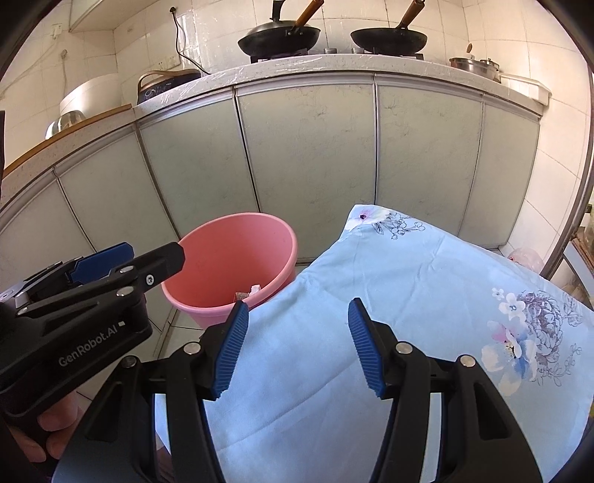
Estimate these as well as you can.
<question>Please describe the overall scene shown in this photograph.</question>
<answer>The photograph shows a kitchen with a curved counter, pale cabinet panels and tiled walls, with cookware resting along the top. In front of the counter are a round tub and a surface covered with a floral cloth. Parts of a black gripper are visible in the foreground.</answer>
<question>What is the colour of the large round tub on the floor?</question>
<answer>The tub is pink.</answer>
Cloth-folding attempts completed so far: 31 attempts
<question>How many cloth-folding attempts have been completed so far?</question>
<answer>31 attempts.</answer>
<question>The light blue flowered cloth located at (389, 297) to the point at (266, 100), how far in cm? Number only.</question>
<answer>58.9</answer>
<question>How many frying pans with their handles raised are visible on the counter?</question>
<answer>Two frying pans.</answer>
